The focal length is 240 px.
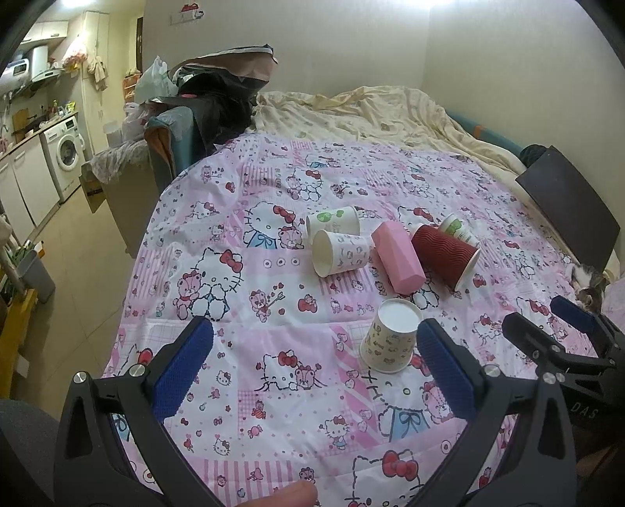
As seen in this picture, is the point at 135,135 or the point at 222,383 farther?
the point at 135,135

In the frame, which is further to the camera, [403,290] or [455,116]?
[455,116]

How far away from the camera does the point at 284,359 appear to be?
263 mm

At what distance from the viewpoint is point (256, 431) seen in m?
0.183

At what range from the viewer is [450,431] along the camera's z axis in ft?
0.608

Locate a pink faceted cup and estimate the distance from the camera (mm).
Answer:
(396, 257), 359 mm

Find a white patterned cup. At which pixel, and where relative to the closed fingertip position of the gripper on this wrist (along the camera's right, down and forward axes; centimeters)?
(340, 253), offset (3.7, -3.0, 20.8)

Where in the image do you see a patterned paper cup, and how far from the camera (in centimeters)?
(390, 339), 23.2 centimeters

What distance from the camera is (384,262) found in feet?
1.249

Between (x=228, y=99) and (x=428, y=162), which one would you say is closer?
(x=428, y=162)

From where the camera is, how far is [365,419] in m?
0.204

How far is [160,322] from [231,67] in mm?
1215

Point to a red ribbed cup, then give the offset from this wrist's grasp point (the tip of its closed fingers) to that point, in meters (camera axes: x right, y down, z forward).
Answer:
[445, 253], offset (0.221, -0.029, 0.231)

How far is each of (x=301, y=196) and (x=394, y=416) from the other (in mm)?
473

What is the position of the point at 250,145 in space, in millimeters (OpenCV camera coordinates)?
(-185, -308, 647)

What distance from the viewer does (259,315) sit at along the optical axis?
306 mm

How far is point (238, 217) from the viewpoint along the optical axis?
43.2 centimetres

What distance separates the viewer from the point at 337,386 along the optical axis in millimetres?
240

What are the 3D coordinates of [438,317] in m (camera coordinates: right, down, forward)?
(0.194, 0.105, 0.328)

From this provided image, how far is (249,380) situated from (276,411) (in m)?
0.047

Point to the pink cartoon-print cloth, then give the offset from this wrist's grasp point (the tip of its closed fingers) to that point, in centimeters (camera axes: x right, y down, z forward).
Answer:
(273, 296), offset (-5.7, 3.1, 20.2)

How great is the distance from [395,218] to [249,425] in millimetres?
482
